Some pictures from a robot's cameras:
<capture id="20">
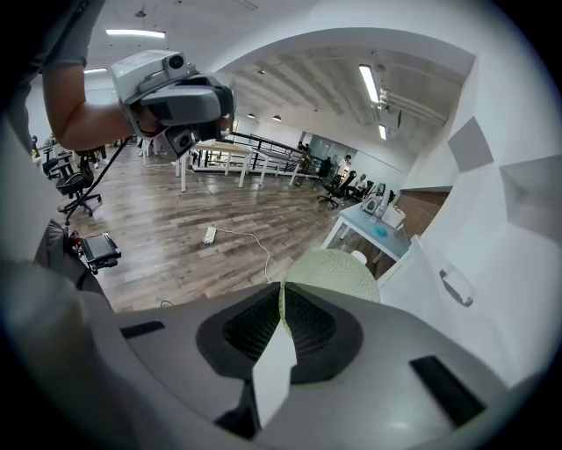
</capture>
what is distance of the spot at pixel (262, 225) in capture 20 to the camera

6.0 feet

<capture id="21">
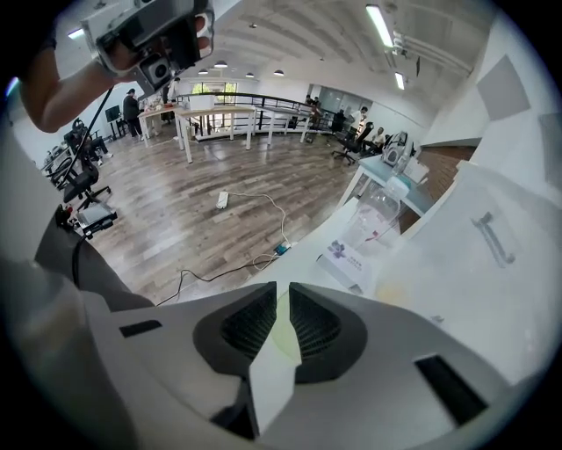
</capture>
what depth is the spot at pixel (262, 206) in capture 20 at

7.4 feet

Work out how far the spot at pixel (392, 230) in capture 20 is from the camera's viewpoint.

4.0 feet

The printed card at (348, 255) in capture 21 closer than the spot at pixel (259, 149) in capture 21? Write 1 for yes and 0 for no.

1

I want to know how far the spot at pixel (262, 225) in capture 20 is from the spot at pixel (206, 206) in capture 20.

2.8 feet

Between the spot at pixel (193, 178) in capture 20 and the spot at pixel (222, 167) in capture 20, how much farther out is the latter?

2.1 feet

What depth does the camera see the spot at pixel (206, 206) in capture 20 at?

5.7 feet

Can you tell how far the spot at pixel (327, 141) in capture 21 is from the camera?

12.9 feet

